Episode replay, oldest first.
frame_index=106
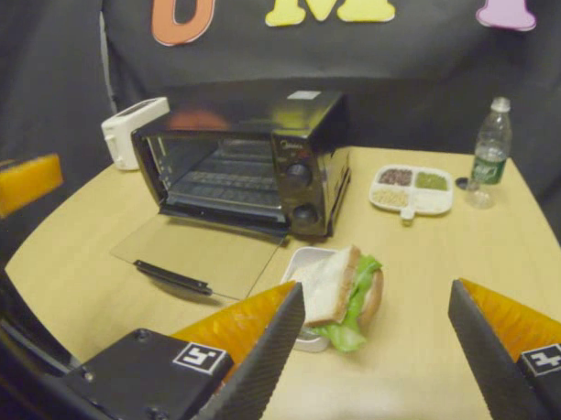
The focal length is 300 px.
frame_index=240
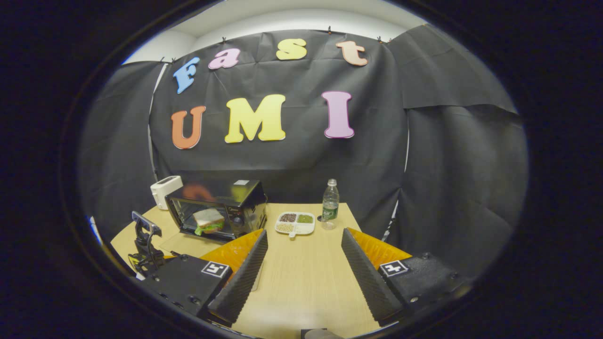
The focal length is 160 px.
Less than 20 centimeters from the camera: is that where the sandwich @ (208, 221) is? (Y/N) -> N
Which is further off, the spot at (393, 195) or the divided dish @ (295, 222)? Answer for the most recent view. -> I'd go with the spot at (393, 195).
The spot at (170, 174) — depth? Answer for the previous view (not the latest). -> Close to 55.9 centimeters.
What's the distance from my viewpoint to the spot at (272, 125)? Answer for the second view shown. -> 74.7 centimeters, roughly.
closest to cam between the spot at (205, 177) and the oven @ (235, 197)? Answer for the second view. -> The nearer one is the oven @ (235, 197).
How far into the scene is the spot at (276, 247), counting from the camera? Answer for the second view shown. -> Close to 44.8 centimeters.
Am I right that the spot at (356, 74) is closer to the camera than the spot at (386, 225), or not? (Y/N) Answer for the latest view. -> Y
